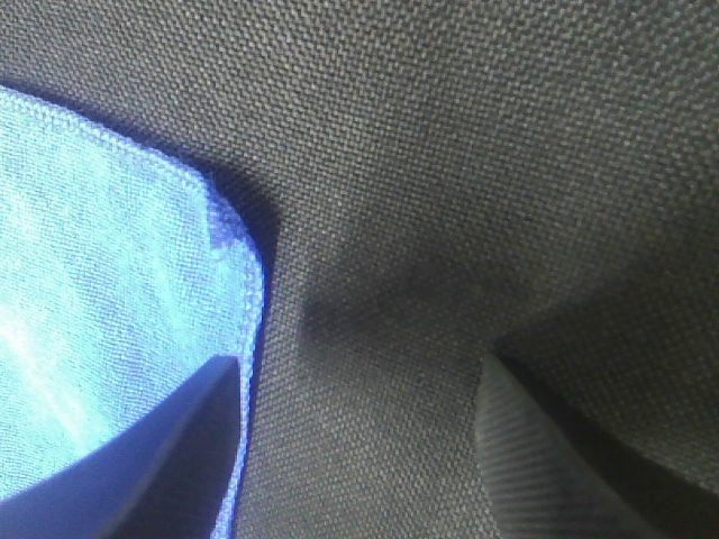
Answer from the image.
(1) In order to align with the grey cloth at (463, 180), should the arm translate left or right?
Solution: Right
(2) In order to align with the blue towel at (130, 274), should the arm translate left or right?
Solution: Left
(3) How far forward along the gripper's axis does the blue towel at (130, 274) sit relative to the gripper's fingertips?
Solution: 1.3 inches
